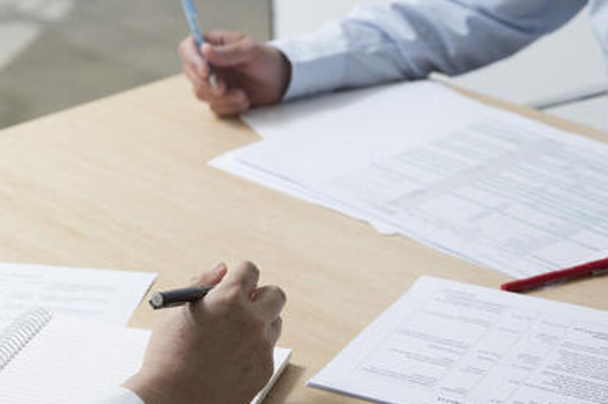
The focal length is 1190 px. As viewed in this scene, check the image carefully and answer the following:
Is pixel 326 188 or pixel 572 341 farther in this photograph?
pixel 326 188

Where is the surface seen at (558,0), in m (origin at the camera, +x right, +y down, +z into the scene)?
(0.45, -0.36, 2.18)

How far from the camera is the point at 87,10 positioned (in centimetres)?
427

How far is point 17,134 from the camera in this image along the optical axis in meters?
1.76

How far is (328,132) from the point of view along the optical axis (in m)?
1.74

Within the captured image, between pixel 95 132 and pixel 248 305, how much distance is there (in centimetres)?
71

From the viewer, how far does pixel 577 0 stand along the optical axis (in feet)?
7.21

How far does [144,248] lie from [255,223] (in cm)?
15

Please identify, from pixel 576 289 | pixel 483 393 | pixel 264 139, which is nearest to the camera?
pixel 483 393

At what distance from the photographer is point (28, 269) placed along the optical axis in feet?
4.50

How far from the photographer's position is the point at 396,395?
1.14 m

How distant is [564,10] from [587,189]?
2.37 feet

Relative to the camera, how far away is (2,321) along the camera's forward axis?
4.12 feet

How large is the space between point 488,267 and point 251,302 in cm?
34

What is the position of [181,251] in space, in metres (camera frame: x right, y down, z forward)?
(-0.15, 0.06, 1.42)

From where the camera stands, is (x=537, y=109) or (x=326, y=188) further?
(x=537, y=109)

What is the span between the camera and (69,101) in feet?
13.5

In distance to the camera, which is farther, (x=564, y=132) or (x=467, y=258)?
(x=564, y=132)

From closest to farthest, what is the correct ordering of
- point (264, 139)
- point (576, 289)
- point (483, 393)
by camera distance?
point (483, 393) → point (576, 289) → point (264, 139)

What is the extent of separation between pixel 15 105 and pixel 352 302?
117 inches

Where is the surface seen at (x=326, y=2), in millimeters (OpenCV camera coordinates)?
(70, -624, 3762)

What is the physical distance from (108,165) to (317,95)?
0.39m

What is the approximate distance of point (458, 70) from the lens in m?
2.09
